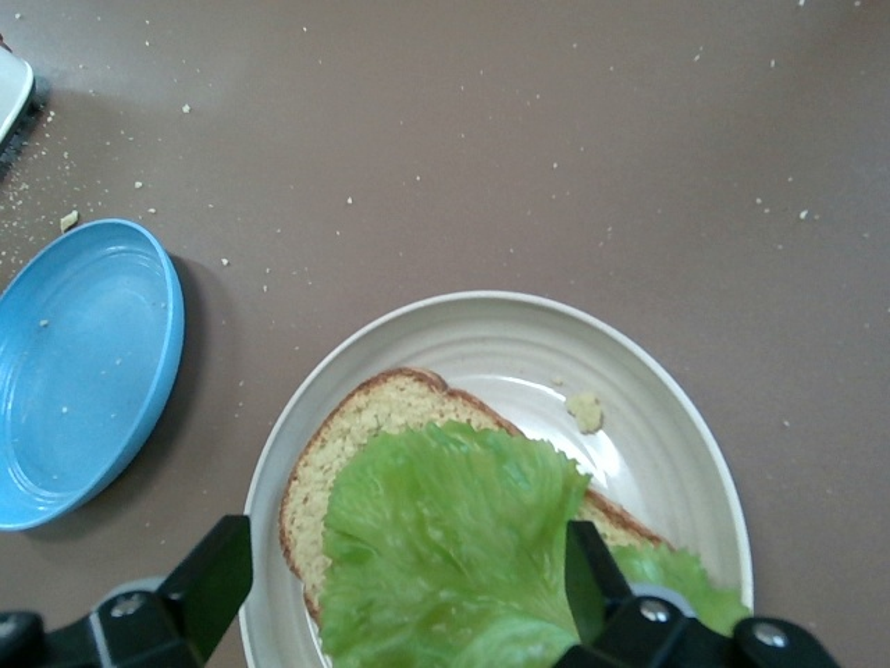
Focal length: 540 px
[request] Relative to my fingertips, how far to the side is the bread at (399, 400) (centimeters)? Use signs: + is right.
[reply] -1.0
[request] How far forward is the bread at (399, 400), measured from the fingertips along where the gripper points (centimeters)?
[reply] 7.3
[request] camera view, up or down, to get the fingers pointed at the bread at (399, 400)
[reply] up
